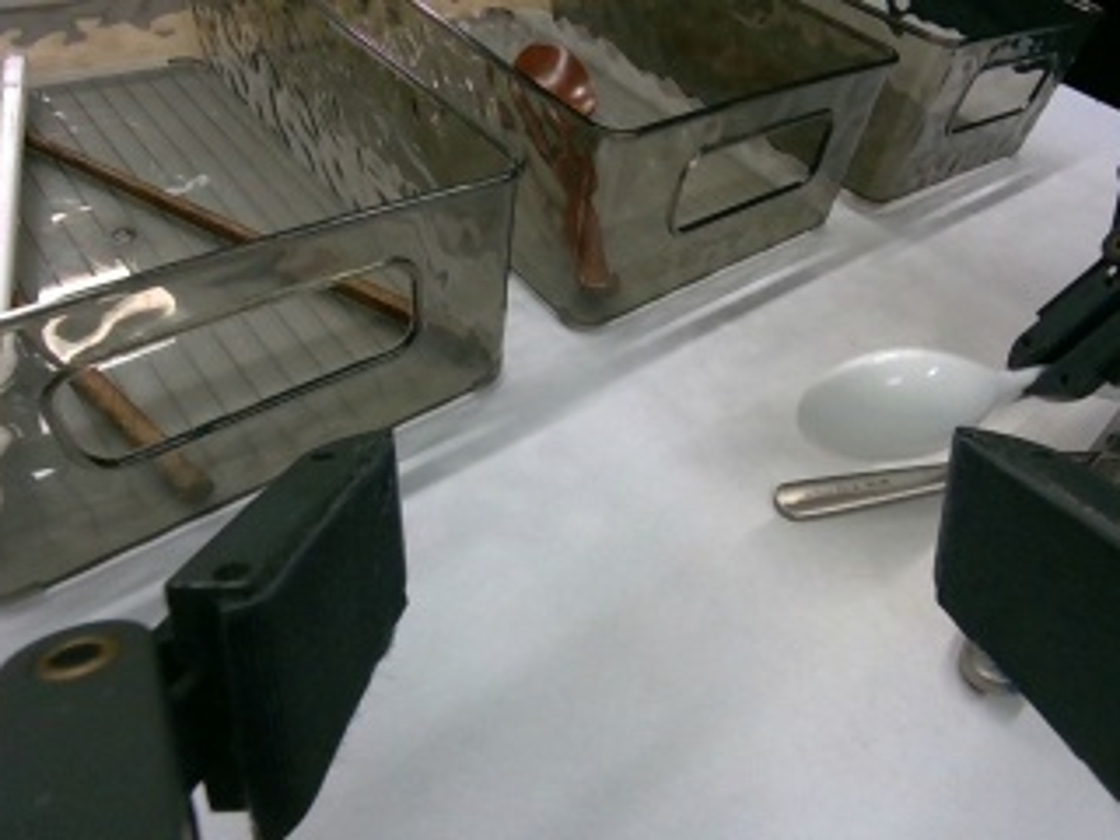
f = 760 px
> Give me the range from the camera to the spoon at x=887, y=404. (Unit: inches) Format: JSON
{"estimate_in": 8.6}
